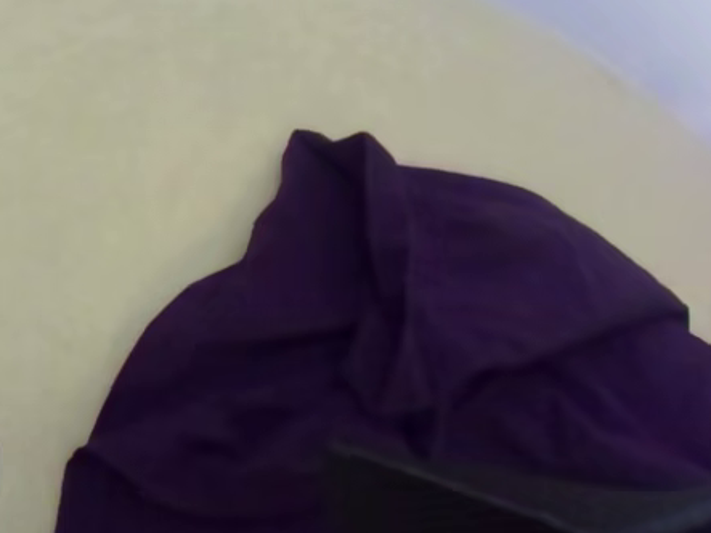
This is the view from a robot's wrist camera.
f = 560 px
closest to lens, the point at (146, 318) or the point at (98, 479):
the point at (98, 479)
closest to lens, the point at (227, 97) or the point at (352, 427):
the point at (352, 427)
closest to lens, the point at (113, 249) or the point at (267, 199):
the point at (113, 249)
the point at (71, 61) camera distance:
27.4 centimetres
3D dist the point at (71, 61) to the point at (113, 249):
12.7 centimetres
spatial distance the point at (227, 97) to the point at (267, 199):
7.1 centimetres
